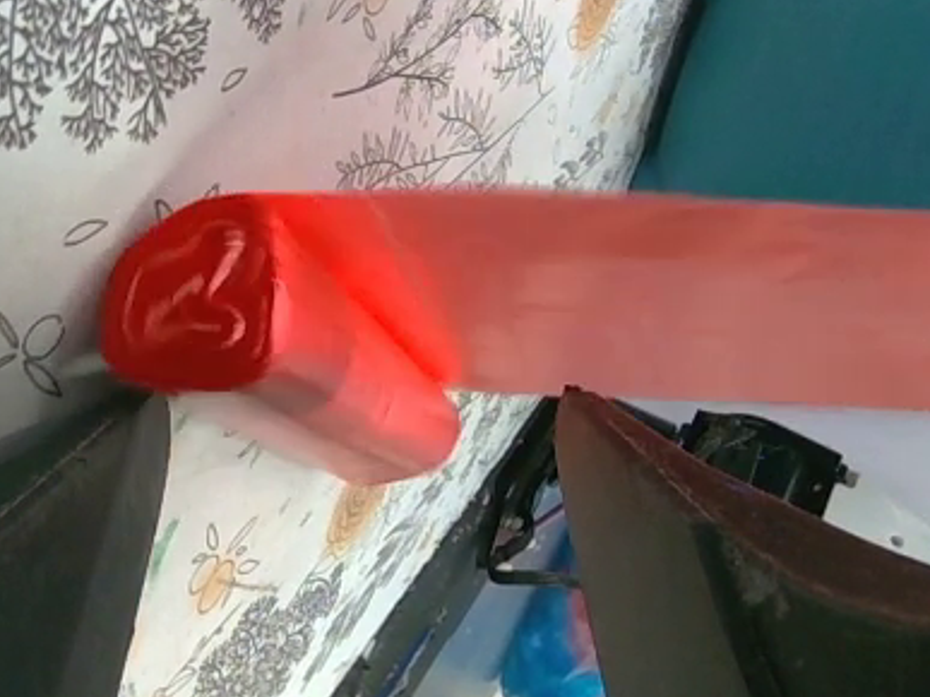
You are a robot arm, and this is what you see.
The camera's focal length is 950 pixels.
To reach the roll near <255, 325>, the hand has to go left.
